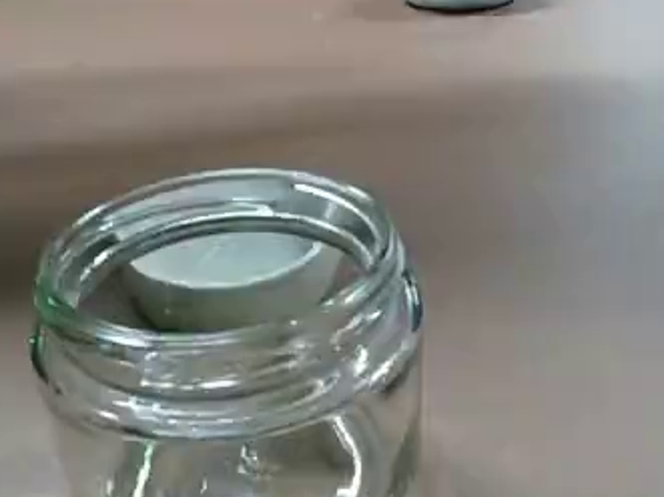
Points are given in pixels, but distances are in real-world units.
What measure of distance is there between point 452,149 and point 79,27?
44.0cm

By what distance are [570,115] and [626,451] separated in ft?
0.828

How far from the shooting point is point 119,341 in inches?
6.81

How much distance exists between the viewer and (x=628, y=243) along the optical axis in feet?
0.954

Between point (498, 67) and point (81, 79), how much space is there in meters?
0.280

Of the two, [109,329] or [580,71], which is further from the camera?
[580,71]

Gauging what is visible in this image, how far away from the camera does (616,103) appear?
16.73 inches

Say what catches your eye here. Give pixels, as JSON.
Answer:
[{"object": "clear glass jar", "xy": [229, 405]}]

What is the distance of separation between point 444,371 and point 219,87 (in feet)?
1.046

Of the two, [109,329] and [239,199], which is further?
[239,199]

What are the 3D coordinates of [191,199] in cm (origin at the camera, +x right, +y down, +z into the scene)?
(-4.5, -1.6, 24.9)

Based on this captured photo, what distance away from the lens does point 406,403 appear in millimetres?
202

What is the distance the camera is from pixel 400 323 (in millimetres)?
209

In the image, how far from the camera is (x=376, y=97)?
1.498 feet

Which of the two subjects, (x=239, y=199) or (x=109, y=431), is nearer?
(x=109, y=431)

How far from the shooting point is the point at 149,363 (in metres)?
0.170

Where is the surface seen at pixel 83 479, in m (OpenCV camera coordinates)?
(-0.063, 0.059, 0.192)

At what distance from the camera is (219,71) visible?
1.739 ft
